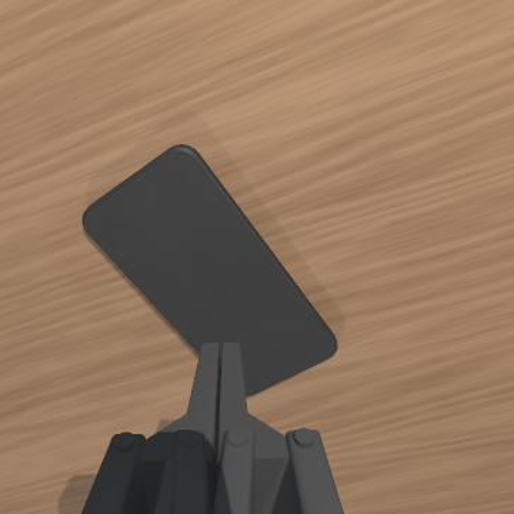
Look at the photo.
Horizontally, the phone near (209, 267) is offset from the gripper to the left.
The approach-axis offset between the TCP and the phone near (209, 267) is 11.7cm.
